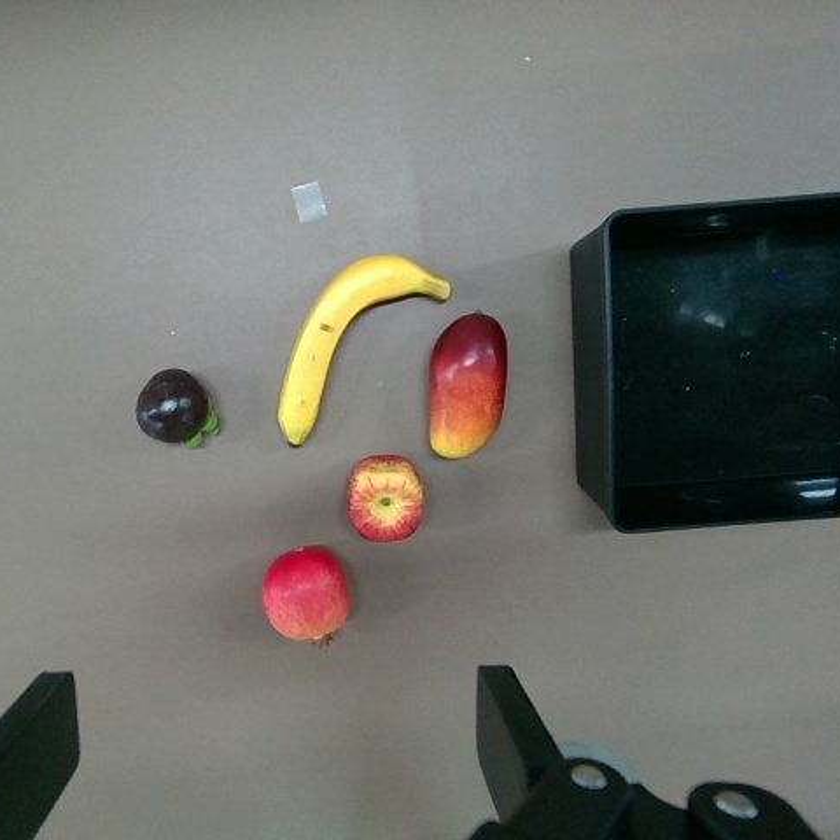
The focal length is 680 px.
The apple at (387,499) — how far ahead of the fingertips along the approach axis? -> 15.3 inches
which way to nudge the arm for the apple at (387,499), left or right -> right
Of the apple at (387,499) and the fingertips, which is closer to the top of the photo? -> the apple at (387,499)
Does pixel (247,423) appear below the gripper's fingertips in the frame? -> no
